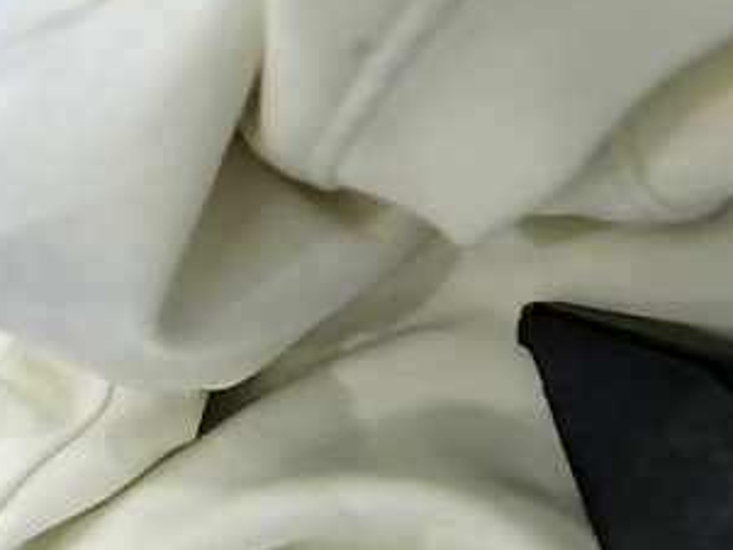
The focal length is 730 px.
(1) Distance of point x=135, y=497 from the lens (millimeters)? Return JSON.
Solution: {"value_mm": 107}
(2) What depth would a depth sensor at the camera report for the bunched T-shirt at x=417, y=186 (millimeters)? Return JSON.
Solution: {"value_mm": 73}
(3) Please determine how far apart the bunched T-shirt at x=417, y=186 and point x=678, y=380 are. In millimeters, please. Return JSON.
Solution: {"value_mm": 28}
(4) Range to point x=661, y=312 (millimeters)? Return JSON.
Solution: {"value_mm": 84}
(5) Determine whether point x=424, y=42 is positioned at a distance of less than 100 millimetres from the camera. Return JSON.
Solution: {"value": true}
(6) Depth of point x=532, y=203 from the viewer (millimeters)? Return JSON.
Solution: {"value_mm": 74}
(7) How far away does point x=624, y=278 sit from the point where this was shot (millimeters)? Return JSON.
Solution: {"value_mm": 83}
